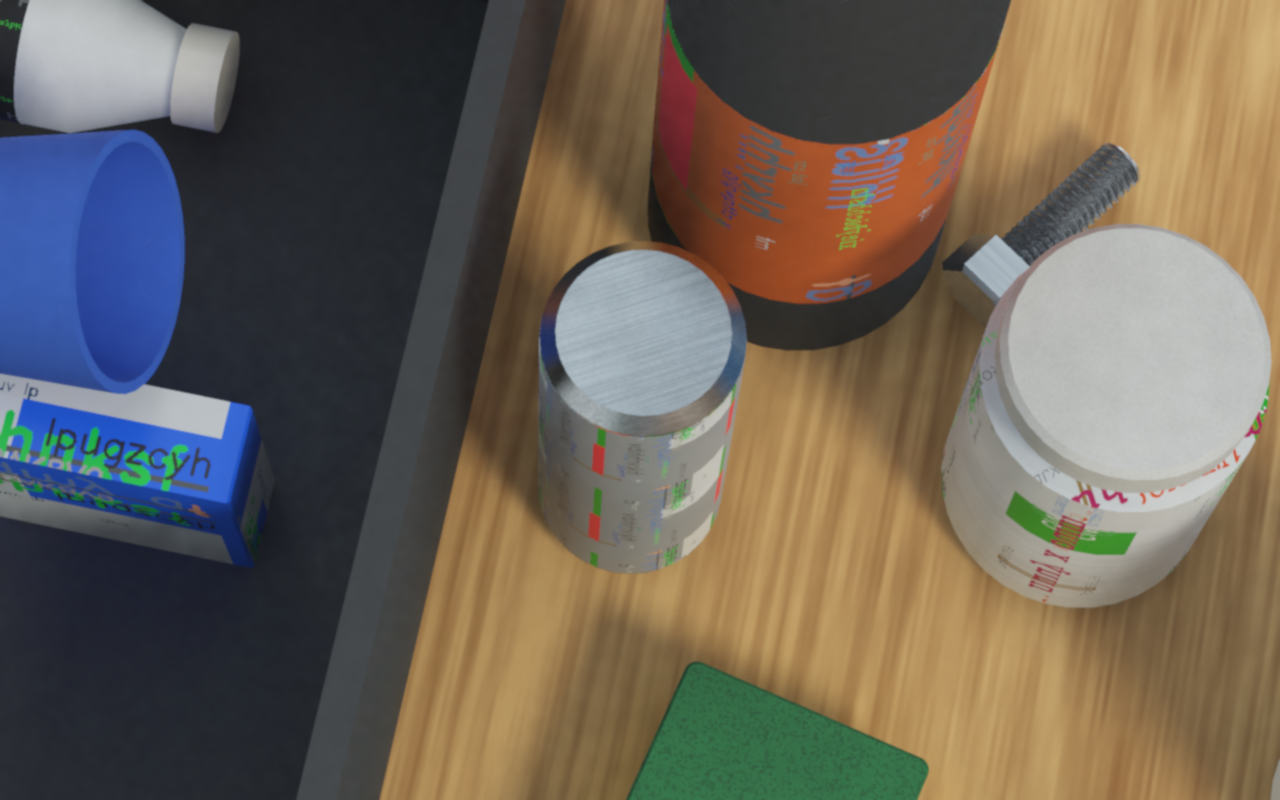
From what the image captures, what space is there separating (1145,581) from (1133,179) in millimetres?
125

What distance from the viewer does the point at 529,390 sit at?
41.22 inches

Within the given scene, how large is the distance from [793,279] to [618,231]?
8.4 cm

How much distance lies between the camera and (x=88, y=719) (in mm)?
1008

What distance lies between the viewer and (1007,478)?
37.64 inches

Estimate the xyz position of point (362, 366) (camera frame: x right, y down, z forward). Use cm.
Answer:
(-8.1, -1.0, 104.5)

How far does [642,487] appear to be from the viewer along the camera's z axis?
0.95 meters

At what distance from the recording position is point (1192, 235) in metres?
1.07

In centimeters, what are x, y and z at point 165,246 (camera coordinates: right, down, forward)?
(-12.7, -4.1, 95.9)

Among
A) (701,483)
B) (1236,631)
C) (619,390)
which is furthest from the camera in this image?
(1236,631)

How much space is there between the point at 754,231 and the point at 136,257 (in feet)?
0.55

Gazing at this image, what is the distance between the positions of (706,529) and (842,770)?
8.8cm

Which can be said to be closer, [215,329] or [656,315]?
[656,315]

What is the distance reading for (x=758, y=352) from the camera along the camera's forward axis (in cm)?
105.3

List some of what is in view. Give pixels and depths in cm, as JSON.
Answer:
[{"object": "bolt", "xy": [1038, 230], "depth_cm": 104.8}]

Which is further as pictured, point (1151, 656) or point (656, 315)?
point (1151, 656)

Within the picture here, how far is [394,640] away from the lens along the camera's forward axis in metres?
0.95

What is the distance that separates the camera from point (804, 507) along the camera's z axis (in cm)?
103.8
